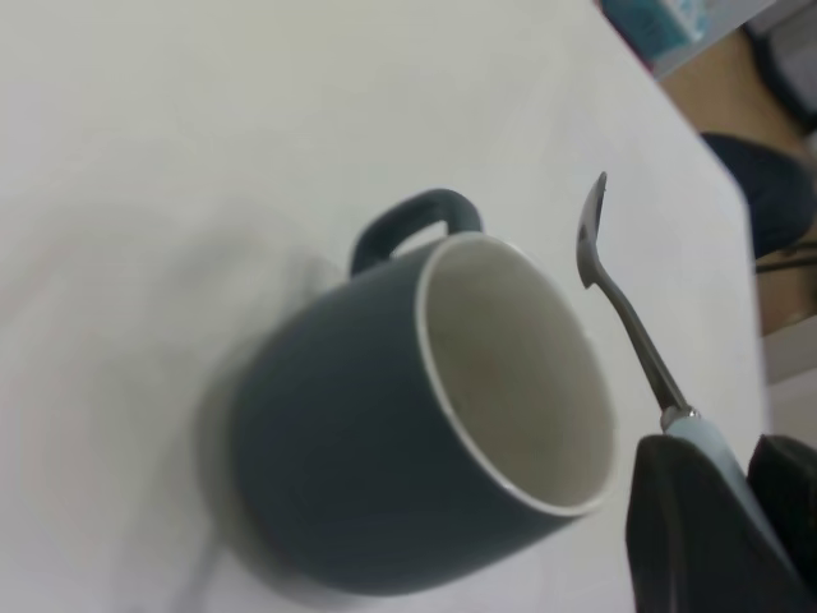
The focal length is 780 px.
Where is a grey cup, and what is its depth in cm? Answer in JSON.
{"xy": [356, 434], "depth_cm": 19.2}
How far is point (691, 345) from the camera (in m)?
0.53
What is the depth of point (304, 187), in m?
0.32
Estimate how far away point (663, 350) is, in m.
0.50
